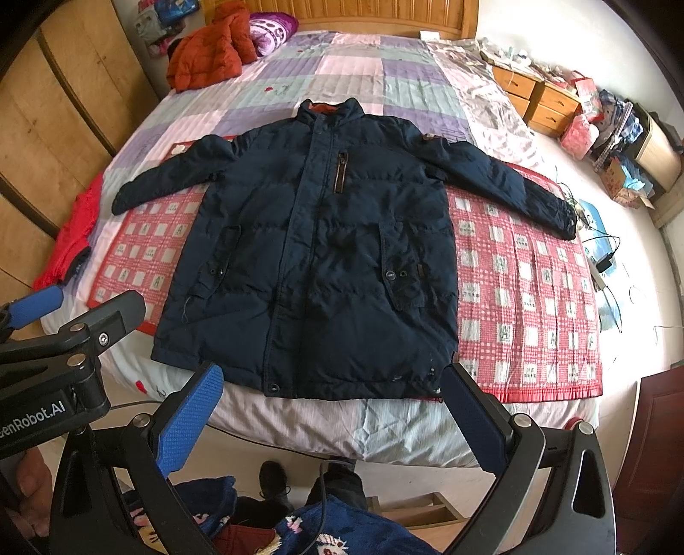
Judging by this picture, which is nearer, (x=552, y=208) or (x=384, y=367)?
(x=384, y=367)

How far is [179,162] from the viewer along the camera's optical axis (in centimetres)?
60.5

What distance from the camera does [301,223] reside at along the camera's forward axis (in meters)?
0.497

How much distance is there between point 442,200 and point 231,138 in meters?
0.678

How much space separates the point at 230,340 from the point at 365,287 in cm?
24.1

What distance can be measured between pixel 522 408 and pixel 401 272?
0.357 m

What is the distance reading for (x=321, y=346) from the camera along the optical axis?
1.260 feet

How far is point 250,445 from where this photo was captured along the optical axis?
29.66 inches

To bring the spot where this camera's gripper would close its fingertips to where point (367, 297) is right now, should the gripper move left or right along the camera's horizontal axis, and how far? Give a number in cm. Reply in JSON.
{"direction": "right", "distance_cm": 4.7}

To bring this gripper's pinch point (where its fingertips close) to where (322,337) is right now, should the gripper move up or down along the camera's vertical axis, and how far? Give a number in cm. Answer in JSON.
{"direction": "down", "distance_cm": 4.0}

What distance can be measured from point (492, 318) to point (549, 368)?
18.3 centimetres

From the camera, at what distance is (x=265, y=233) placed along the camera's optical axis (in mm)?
490

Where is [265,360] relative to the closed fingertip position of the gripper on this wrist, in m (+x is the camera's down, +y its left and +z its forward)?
(0.079, 0.114, 0.259)

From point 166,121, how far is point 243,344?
1214 mm

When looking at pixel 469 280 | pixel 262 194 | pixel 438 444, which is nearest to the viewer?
pixel 438 444

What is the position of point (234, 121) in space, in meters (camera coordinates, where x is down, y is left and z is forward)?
(-0.611, 0.382, 0.772)

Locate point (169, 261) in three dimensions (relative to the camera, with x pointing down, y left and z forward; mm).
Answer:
(-57, 387, 512)

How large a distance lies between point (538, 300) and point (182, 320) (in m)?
0.714

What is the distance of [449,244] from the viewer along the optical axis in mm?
459

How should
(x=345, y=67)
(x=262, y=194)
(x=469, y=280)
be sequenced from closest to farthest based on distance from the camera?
1. (x=469, y=280)
2. (x=262, y=194)
3. (x=345, y=67)

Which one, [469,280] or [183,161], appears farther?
[183,161]

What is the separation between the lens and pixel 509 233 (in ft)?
1.649

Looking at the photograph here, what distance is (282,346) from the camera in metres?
0.398

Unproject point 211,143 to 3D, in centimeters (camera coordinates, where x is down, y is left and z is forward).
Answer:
(-40.8, 35.6, 60.0)

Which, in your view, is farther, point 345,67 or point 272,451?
point 345,67

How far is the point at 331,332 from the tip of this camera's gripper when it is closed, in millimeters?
266

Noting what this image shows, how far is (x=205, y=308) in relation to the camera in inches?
17.07
